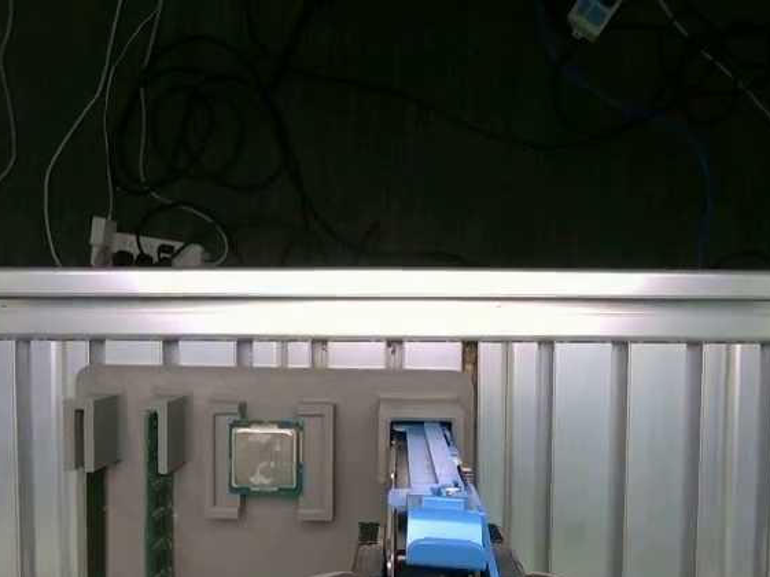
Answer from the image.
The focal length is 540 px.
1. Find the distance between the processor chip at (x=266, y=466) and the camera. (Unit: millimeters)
269 mm
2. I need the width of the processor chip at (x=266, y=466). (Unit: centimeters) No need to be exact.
3 cm
